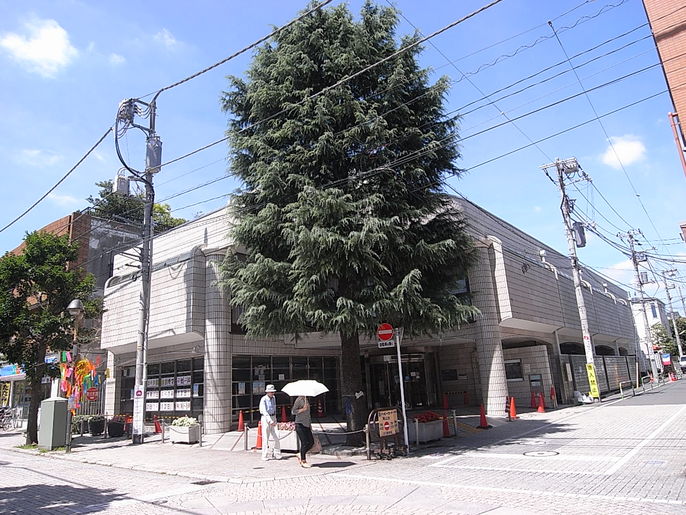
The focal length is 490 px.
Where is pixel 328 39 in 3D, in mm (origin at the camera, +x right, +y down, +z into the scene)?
(-416, -6132, 13766)

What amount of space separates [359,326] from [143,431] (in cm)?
977

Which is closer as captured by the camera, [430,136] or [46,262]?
[430,136]

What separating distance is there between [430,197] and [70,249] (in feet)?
48.4

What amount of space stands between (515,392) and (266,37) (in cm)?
1939

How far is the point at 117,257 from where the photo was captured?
1112 inches

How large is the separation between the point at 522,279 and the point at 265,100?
1417cm

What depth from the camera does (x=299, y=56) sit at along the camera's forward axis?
44.2 feet

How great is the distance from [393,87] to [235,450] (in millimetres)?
11173

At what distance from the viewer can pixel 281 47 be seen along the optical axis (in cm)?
1423

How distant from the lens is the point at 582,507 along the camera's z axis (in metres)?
6.50

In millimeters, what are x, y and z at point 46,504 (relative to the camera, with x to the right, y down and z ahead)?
(-5021, 4168, 8258)

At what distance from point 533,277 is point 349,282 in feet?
44.9

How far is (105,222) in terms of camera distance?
104ft

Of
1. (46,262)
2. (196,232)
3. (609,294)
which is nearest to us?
(46,262)

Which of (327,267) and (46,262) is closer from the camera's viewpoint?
(327,267)

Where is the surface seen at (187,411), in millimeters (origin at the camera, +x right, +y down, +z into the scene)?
(-6452, 6363, 20219)

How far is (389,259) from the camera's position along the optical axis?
494 inches

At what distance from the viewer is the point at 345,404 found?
46.0 ft

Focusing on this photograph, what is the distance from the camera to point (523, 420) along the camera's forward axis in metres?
17.6

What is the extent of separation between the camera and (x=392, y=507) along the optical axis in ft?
22.9

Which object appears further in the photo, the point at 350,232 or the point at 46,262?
the point at 46,262

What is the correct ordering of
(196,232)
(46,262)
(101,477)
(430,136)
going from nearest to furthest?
(101,477)
(430,136)
(46,262)
(196,232)
